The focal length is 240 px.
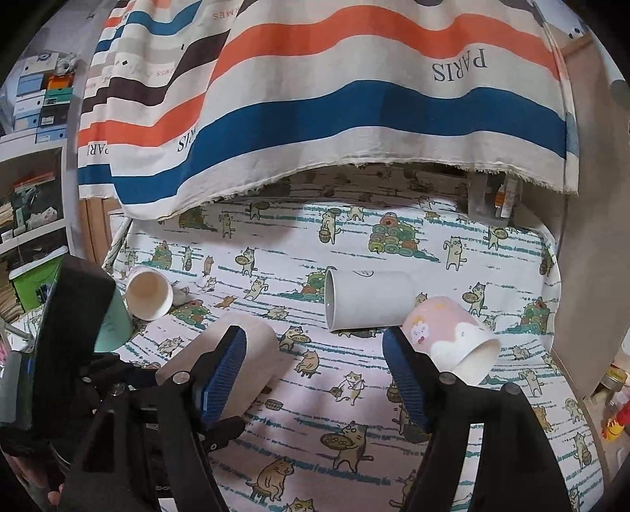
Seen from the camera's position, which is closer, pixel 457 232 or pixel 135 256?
pixel 457 232

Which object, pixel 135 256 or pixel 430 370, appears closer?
pixel 430 370

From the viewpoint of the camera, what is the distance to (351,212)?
356 mm

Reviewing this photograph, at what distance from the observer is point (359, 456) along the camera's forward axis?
0.481 feet

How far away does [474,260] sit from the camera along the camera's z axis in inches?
12.21

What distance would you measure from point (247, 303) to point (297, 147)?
253 mm

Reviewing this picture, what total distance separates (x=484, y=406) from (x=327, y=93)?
0.362 m

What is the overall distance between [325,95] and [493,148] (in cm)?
23.6

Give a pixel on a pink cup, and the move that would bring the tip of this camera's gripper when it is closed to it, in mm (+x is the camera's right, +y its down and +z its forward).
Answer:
[449,338], offset (119, 29, 57)

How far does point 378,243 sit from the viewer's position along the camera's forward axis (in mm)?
355

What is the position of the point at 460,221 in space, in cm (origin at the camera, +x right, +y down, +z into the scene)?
(21.5, -6.5, 30.9)

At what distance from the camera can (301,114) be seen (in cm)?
29.5

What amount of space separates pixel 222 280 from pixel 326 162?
0.283m

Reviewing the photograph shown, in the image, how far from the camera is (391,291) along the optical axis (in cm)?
29.1

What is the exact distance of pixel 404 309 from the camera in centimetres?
29.2

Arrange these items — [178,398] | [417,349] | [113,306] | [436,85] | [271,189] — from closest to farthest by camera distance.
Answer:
[178,398], [417,349], [113,306], [436,85], [271,189]

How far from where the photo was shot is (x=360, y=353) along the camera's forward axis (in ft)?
0.900

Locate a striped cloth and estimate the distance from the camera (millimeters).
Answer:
(334, 98), 267 millimeters

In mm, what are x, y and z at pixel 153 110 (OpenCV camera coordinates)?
(-395, -380, 399)
